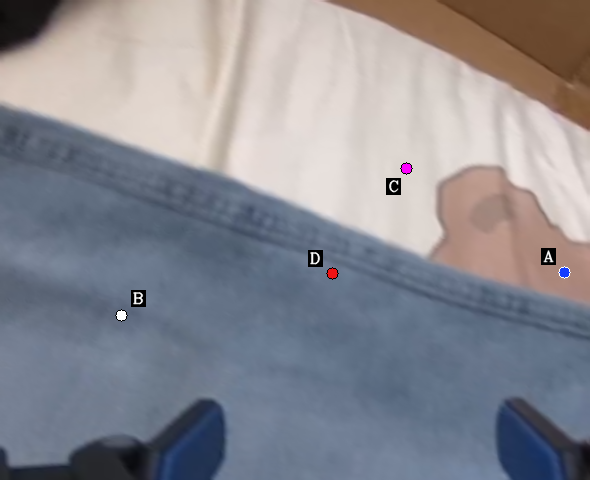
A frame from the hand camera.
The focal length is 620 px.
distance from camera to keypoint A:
12.5 in
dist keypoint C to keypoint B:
7.0 in
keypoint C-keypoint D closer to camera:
Keypoint D
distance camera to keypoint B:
9.1 in
